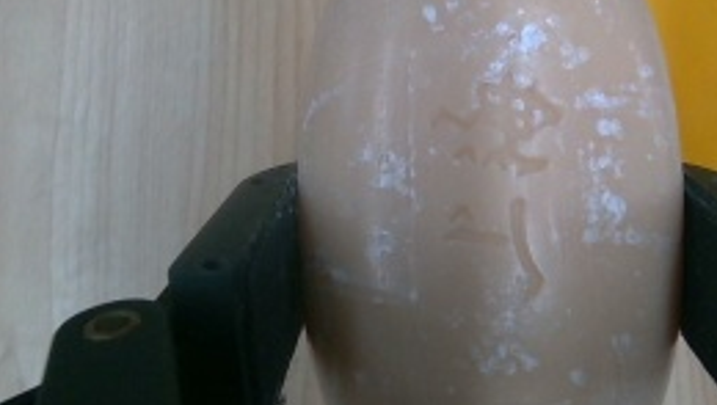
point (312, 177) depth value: 3.4in
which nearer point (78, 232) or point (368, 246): point (368, 246)
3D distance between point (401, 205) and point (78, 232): 5.7in
